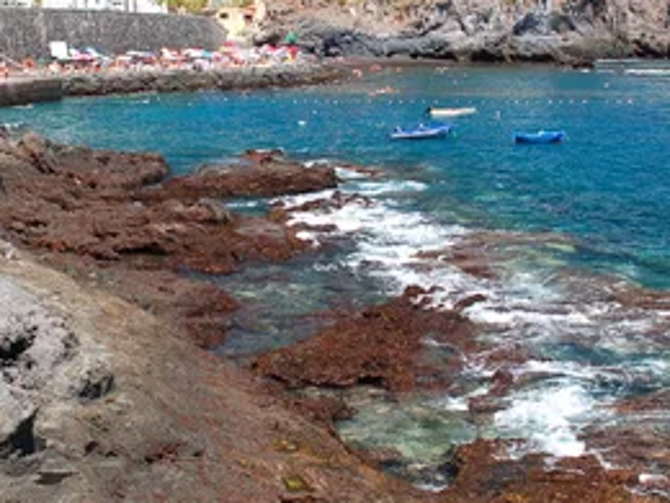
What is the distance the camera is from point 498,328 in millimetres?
25885

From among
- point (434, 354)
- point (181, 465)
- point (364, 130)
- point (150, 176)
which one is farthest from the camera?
point (364, 130)

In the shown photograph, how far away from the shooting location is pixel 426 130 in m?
61.9

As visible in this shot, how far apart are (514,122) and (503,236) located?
117 ft

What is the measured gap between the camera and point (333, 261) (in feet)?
106

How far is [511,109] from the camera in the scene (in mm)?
77275

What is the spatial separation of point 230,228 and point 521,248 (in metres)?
8.29

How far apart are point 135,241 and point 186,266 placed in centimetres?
198

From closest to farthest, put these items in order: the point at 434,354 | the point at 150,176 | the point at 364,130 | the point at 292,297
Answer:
the point at 434,354
the point at 292,297
the point at 150,176
the point at 364,130

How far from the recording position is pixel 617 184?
4783 centimetres

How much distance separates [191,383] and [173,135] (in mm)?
43491

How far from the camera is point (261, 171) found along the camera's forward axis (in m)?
45.2

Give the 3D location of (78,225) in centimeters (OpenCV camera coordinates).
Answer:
(-697, -71, 3358)

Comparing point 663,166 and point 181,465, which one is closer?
point 181,465

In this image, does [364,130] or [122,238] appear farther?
[364,130]

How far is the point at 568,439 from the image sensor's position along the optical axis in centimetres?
1989

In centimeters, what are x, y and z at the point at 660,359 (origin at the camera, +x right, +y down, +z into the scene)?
(628, 207, 2401)

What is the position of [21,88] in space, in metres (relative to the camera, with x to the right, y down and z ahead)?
(-19.58, -10.15, 76.69)

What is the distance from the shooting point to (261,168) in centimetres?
4567

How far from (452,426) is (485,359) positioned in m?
3.62

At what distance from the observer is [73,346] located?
60.9 feet

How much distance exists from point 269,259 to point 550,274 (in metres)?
7.24

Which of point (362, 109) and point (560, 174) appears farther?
point (362, 109)
